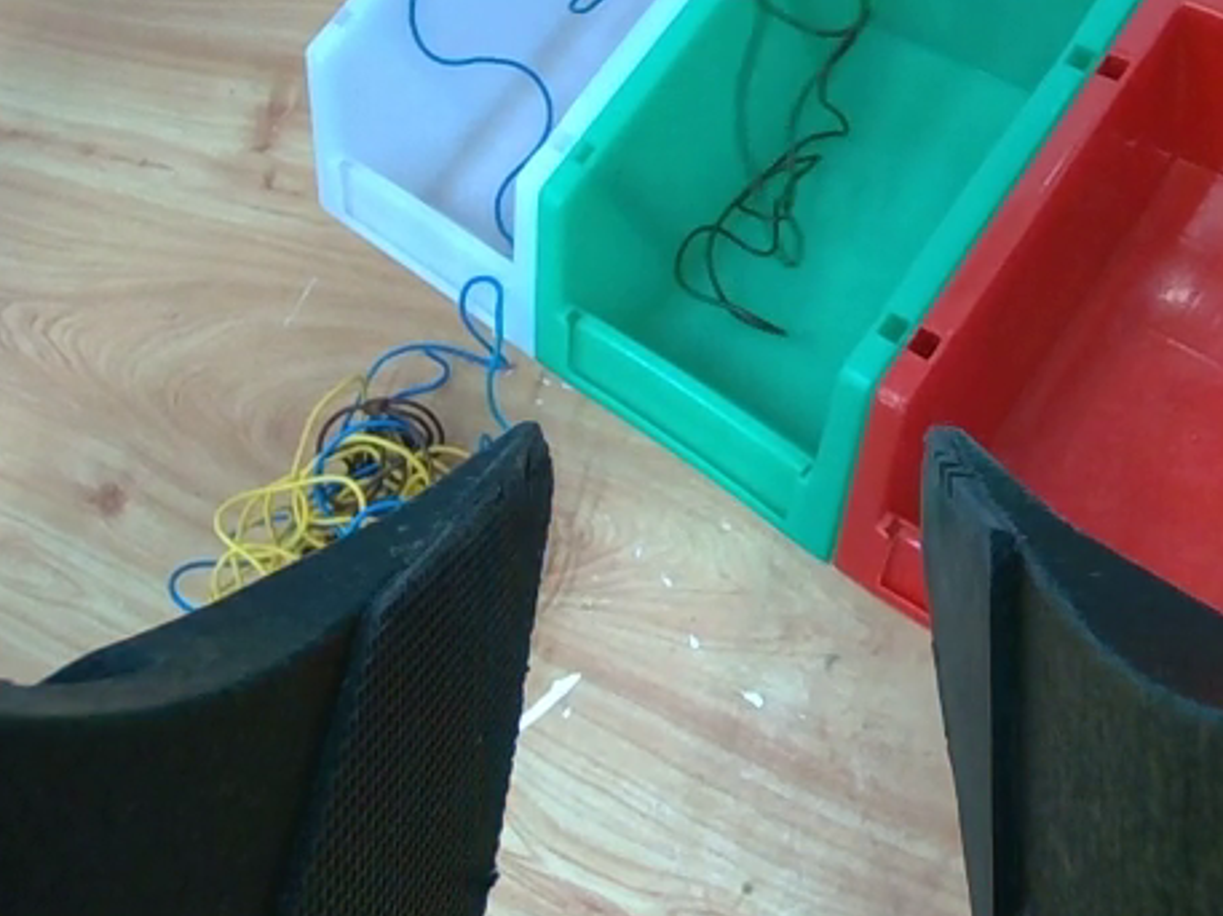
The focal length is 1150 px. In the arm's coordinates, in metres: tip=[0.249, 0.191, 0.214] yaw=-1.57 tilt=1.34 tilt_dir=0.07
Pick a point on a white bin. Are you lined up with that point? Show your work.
White bin: at (429, 127)
Going straight down, the gripper lands at: (970, 684)
Offset right in the picture ≈ -0.188 m
Offset up in the picture ≈ 0.207 m
Picture right, in the arm's axes = (cos(yaw), sin(yaw)) = (cos(-1.57), sin(-1.57)) = (0.001, -1.000)
Picture up, in the arm's axes = (-sin(yaw), cos(yaw)) = (1.000, 0.001)
Move = offset right × picture right + offset up × picture up = -0.188 × (0.001, -1.000) + 0.207 × (1.000, 0.001) = (0.207, 0.188) m
Target = tip + move = (0.249, 0.191) + (0.207, 0.188) = (0.456, 0.379) m
Length of the move = √(0.207² + 0.188²) = 0.280 m
Lined up (within 0.02 m)? 0.280 ≥ 0.02, so no
